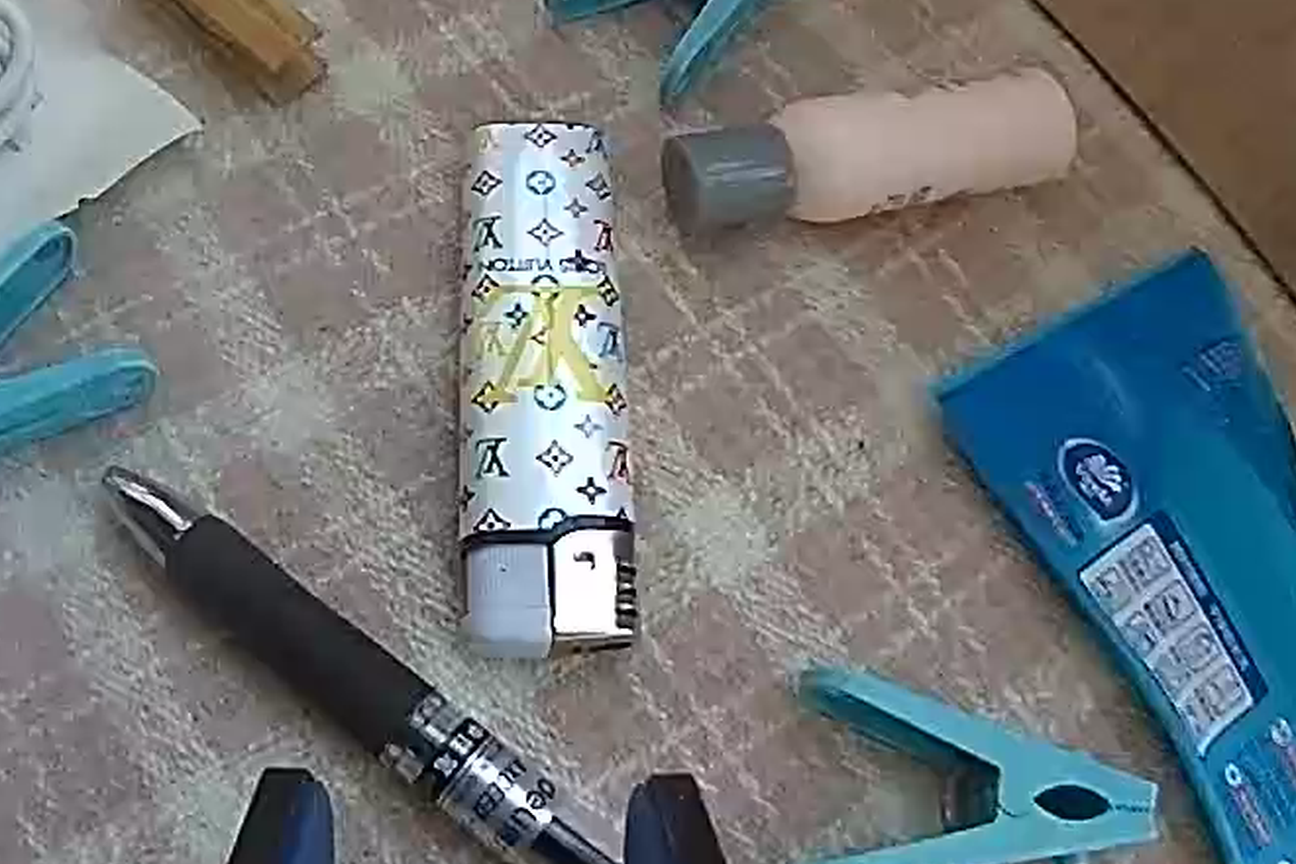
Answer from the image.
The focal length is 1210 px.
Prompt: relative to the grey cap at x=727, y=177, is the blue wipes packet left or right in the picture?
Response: right

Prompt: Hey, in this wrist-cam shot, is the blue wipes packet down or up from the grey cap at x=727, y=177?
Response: down

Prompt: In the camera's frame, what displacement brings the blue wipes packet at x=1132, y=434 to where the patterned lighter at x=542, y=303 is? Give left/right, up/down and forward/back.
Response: left by 9.5 cm; up by 1.7 cm; back by 0.5 cm

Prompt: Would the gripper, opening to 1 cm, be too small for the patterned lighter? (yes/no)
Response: yes

